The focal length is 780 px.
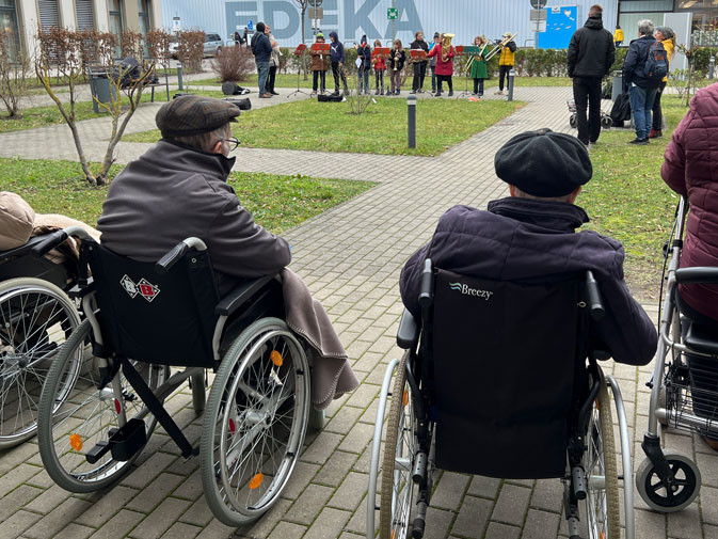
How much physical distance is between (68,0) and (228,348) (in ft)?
106

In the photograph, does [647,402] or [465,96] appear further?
[465,96]

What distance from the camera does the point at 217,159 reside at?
10.5 ft

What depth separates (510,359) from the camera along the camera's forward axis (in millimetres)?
2457

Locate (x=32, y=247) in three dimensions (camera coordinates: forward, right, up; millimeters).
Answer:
(3978, -1628, 112)

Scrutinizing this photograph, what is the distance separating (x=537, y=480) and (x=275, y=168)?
8507 mm

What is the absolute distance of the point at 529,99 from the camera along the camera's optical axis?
822 inches

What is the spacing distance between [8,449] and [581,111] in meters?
10.3

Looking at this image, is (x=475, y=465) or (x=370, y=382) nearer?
(x=475, y=465)

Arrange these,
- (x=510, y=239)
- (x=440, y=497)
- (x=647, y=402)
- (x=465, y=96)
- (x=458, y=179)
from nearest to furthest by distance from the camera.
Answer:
(x=510, y=239) → (x=440, y=497) → (x=647, y=402) → (x=458, y=179) → (x=465, y=96)

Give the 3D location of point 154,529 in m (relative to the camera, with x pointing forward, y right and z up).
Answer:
(3.11, -0.80, -1.02)

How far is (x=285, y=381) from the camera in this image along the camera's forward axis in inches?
137

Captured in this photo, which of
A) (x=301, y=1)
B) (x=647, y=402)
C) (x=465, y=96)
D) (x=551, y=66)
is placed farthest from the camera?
(x=301, y=1)

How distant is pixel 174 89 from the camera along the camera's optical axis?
24905mm

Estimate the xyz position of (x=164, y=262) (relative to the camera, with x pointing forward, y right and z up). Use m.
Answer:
(2.68, -0.66, 0.03)

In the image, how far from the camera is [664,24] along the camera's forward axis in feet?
110

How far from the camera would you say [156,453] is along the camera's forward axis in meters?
3.69

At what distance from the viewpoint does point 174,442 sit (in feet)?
11.7

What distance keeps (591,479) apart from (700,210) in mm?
1235

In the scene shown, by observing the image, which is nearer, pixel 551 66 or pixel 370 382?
pixel 370 382

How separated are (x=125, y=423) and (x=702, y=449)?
2.58 metres

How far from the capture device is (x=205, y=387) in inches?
158

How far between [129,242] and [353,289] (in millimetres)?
3053
